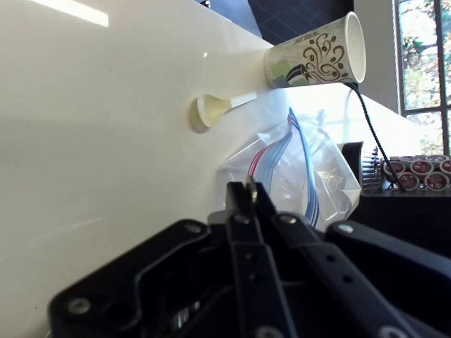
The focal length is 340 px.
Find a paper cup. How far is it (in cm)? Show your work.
Pixel: (317, 59)
Edge pixels: (266, 52), (364, 47)
Size in pixels = √((364 - 266)² + (52 - 47)²) = 98 px
Real size ≈ 12.5 cm
Depth = focal length · real size / size in pixels = 340 · 12.5 / 98 = 43.4 cm
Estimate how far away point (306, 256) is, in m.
0.10
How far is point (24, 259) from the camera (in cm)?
22.0
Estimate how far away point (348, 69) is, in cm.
41.6
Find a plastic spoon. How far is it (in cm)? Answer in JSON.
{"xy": [213, 110], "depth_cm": 37.1}
